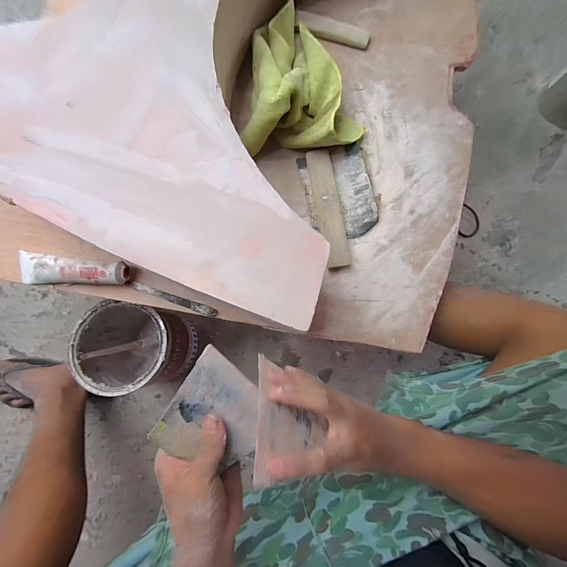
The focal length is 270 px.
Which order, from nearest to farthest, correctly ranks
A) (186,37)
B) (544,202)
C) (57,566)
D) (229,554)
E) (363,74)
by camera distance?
1. (229,554)
2. (186,37)
3. (57,566)
4. (363,74)
5. (544,202)

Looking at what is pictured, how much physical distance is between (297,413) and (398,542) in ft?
0.580

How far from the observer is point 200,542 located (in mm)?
227

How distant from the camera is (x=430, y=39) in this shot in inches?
20.16

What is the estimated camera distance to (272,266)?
0.998 feet

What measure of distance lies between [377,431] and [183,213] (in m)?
0.327

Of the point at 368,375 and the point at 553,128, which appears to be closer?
the point at 368,375

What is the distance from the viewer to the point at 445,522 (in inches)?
11.89

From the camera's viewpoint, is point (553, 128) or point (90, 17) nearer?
point (90, 17)

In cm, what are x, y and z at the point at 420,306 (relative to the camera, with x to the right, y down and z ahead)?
(21.4, 3.6, 42.7)

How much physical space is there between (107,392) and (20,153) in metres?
0.362

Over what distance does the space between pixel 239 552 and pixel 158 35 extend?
62.9 cm

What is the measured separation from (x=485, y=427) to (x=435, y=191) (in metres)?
0.352

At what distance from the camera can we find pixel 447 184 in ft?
1.507

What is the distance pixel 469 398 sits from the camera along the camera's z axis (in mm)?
342

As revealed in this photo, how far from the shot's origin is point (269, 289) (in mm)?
300

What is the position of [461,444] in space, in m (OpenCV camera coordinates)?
(0.200, 0.181, 0.308)

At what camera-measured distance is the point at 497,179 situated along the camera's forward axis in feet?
2.519

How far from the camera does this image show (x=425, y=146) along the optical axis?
0.475 meters

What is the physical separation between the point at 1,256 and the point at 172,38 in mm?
424

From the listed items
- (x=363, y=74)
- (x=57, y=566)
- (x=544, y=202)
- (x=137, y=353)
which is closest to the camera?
(x=57, y=566)

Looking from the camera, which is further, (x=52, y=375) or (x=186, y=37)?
(x=52, y=375)

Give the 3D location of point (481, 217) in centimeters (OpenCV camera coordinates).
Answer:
(53.1, -17.7, 73.3)
